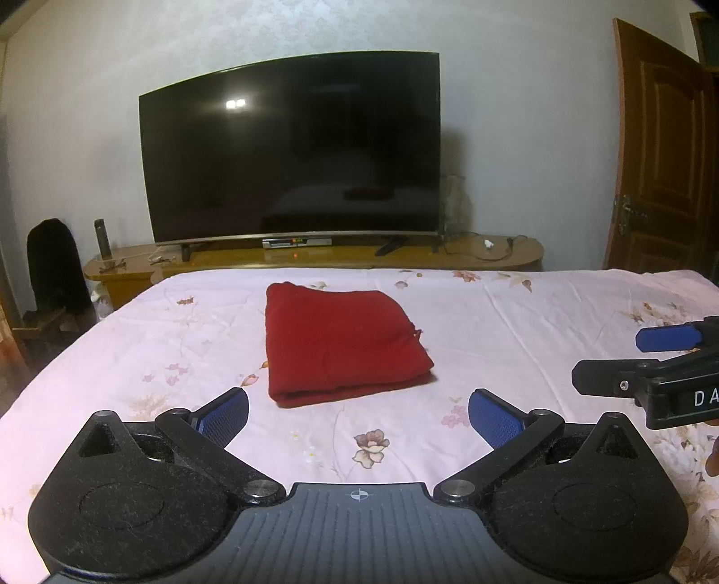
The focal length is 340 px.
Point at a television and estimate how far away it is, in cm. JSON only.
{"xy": [313, 144], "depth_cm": 107.5}
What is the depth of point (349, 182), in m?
1.137
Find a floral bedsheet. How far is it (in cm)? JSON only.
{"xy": [510, 333], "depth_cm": 55.4}
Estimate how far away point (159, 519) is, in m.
0.044
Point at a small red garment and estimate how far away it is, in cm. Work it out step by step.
Position in the image: (333, 345)
Edge pixels: (266, 346), (419, 337)
Apparent size = sqrt((419 - 266)**2 + (346 - 337)**2) = 153 px
Actual size ~ 21.9 cm
Depth = focal length * actual size / apparent size = 340 * 21.9 / 153 = 48.7 cm
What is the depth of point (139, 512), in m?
0.044
